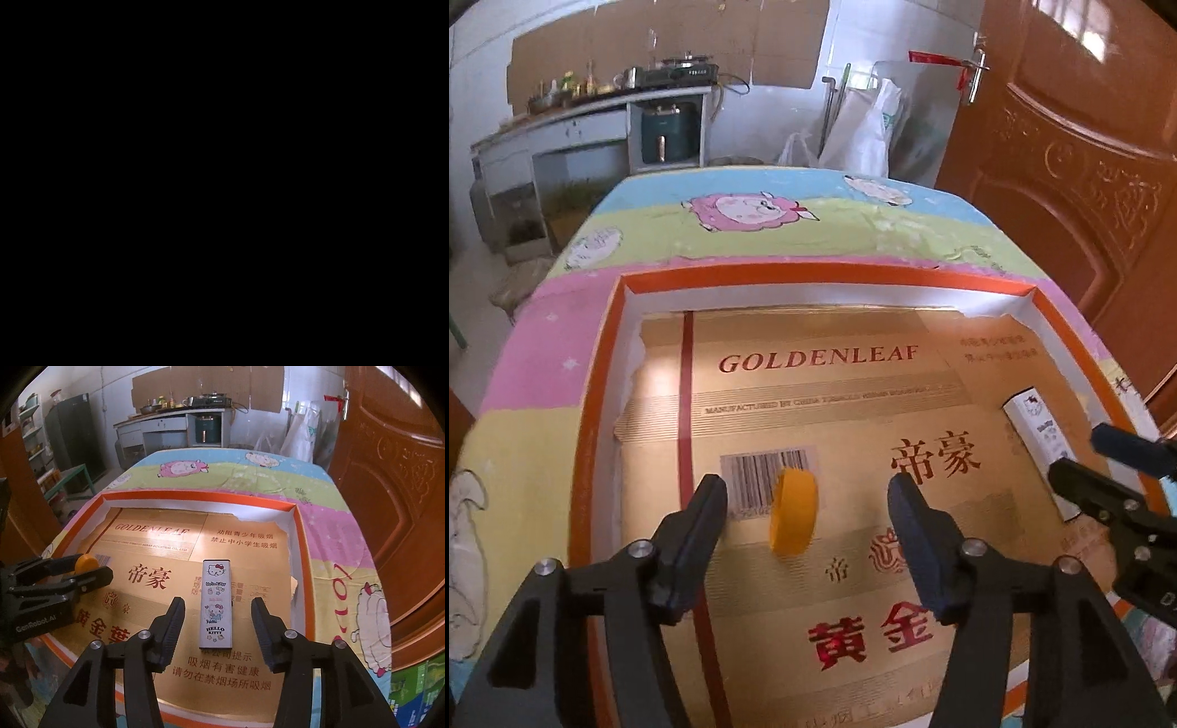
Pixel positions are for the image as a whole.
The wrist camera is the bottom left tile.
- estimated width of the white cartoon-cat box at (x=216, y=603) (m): 0.025
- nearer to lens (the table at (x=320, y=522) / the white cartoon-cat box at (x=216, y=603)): white cartoon-cat box
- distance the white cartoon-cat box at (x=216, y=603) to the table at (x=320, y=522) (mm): 201
